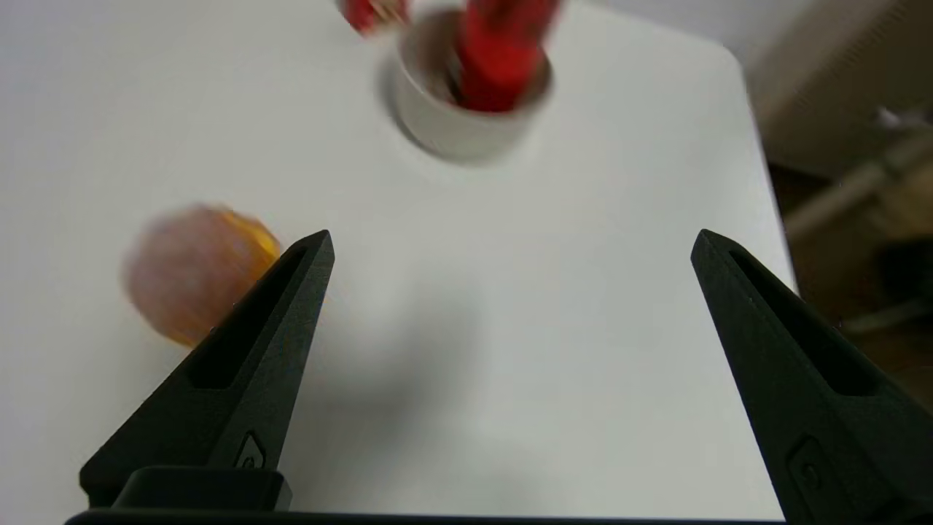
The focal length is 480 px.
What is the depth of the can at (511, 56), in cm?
34.0
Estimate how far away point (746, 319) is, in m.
0.102
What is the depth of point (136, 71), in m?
0.340
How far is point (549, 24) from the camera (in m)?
0.311
